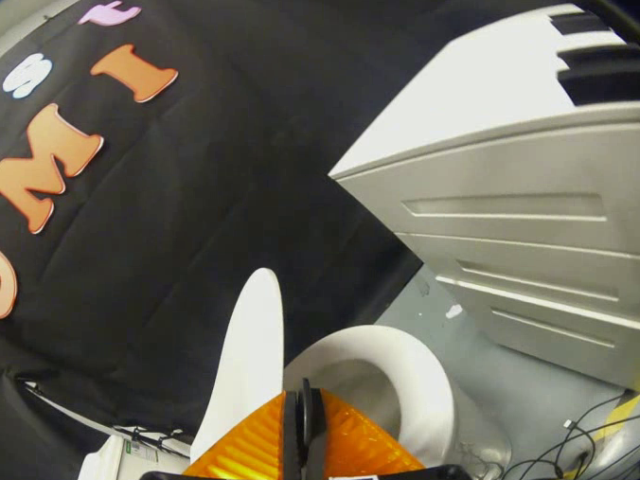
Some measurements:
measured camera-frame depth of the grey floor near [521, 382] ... 52.9 centimetres
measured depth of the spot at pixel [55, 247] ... 75.0 centimetres
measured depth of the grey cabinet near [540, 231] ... 23.5 centimetres
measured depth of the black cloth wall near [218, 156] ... 91.8 centimetres
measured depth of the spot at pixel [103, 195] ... 79.9 centimetres
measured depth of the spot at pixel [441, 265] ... 47.0 centimetres
